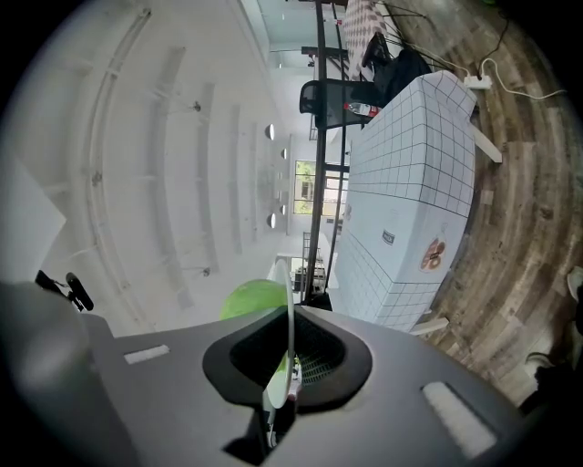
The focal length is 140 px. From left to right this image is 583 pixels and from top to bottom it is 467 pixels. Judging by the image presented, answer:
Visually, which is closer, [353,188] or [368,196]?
[368,196]

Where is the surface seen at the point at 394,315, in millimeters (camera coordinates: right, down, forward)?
(474, 365, 497)

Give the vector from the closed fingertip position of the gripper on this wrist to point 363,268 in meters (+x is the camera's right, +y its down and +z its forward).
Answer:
(0.421, 0.138, 0.637)

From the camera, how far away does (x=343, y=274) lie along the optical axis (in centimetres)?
104.1

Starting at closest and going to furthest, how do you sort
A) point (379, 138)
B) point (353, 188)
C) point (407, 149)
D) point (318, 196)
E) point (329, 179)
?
point (407, 149) < point (379, 138) < point (353, 188) < point (318, 196) < point (329, 179)

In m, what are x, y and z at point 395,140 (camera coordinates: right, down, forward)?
(0.441, -0.408, 0.434)

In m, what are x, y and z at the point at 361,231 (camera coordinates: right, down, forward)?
(0.434, -0.030, 0.813)

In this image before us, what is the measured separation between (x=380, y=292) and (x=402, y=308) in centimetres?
13.7

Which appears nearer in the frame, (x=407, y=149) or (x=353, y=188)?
(x=407, y=149)

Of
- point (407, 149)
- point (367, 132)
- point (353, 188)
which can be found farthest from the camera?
point (353, 188)

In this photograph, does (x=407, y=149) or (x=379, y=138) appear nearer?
(x=407, y=149)

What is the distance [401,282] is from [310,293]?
1.218 metres

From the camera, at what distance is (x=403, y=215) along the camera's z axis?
433mm

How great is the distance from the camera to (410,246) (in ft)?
1.309

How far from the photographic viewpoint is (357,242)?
852mm

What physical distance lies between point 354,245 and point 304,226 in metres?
6.679

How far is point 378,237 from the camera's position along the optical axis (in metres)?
0.608

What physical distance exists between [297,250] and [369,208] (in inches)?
232.44

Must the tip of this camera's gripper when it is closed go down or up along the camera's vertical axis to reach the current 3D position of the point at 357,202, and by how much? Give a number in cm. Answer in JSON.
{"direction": "up", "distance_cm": 28.2}

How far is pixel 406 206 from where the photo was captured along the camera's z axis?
0.412 m

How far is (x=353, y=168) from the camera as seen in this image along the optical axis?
96.1 cm

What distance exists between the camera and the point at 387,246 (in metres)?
0.525

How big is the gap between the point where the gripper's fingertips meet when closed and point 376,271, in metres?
0.646

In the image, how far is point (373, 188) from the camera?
0.666 meters

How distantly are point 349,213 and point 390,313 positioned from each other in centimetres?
76.1

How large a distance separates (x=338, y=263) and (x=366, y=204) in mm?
628
